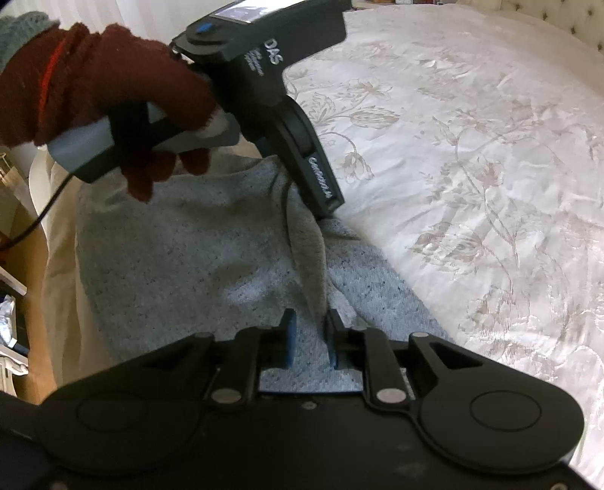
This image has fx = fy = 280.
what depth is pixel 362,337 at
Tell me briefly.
Maybe 9 cm.

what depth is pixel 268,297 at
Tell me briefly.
Maybe 16 cm.

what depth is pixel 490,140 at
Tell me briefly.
Maybe 25 cm.

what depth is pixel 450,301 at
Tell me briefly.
Maybe 16 cm.

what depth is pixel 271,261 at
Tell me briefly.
Maybe 17 cm.

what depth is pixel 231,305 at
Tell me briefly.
Maybe 16 cm.

